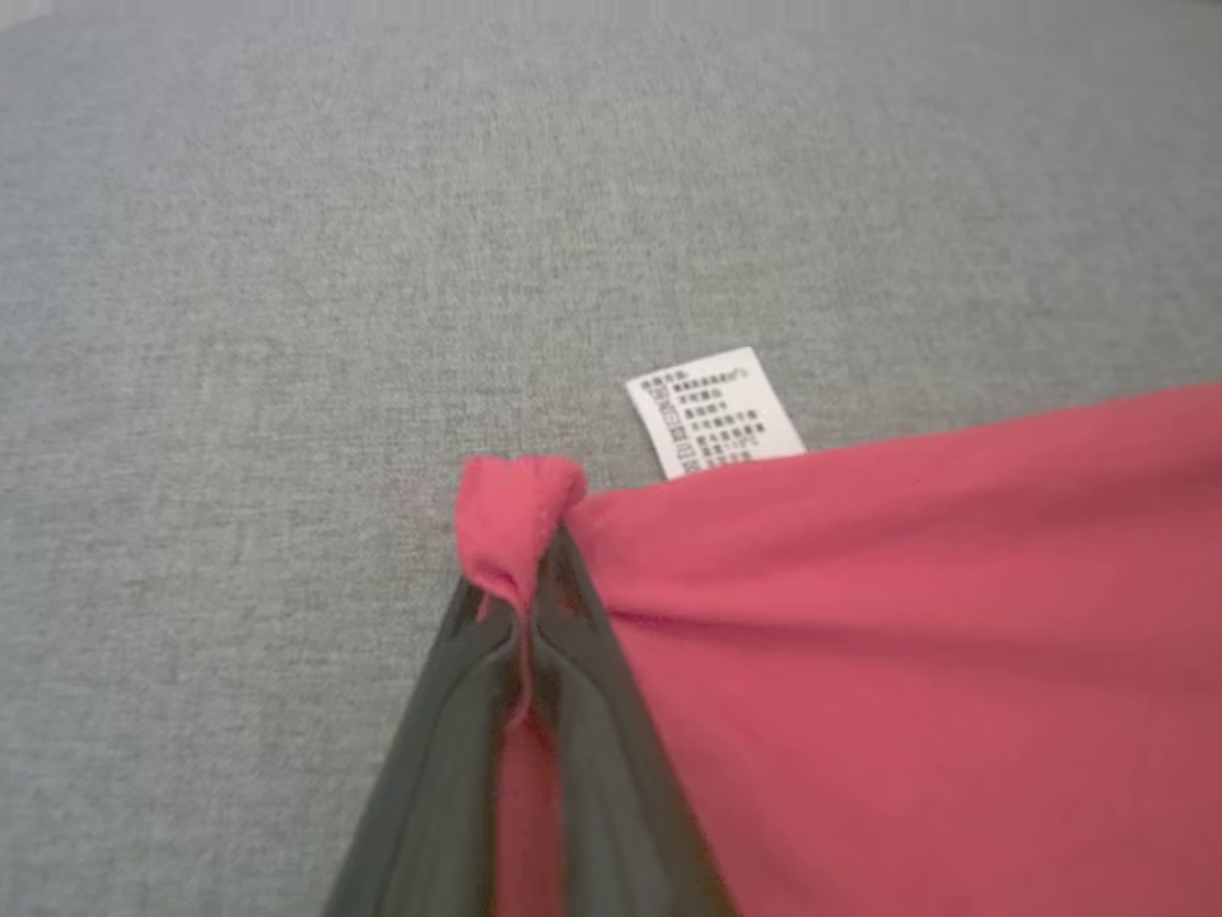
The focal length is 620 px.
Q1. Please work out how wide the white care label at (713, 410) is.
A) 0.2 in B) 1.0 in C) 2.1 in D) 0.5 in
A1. B

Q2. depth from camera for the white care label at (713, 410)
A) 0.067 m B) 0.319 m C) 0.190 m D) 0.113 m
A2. D

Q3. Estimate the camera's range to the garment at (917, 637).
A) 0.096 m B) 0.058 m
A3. A

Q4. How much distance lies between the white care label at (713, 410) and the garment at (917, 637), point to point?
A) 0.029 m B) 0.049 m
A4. B

